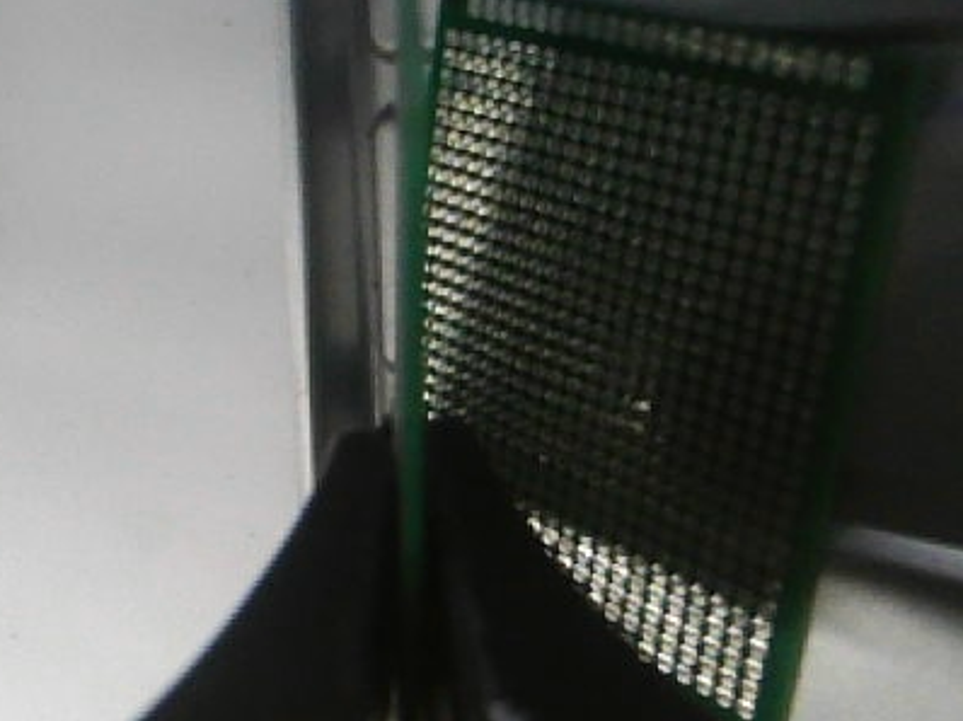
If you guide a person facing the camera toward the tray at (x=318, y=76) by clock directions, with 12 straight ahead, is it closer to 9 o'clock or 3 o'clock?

3 o'clock

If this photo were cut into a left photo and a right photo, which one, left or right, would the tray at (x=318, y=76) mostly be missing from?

right

